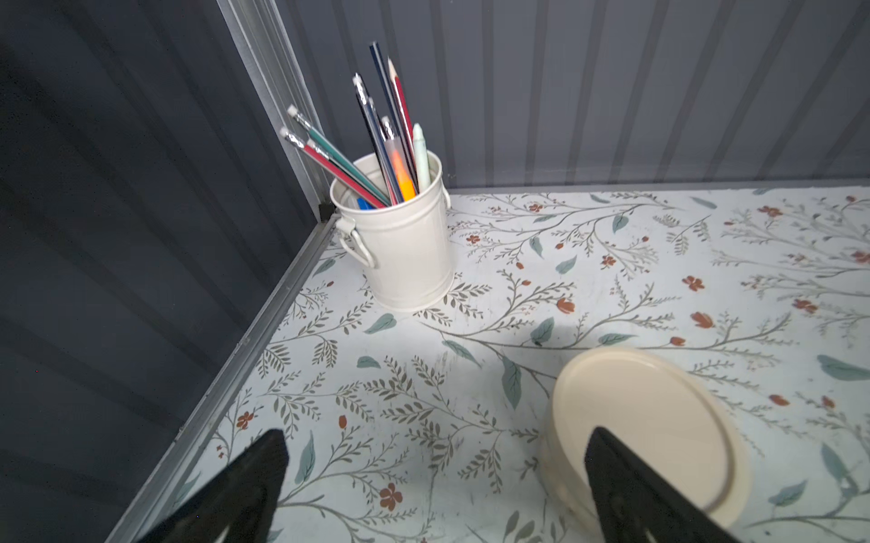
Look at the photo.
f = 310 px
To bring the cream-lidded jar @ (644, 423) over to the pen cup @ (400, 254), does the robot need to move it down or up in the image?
Up
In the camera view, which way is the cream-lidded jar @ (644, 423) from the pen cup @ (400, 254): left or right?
Right
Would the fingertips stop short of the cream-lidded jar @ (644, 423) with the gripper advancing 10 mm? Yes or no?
Yes
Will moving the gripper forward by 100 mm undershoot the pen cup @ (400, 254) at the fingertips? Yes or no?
Yes
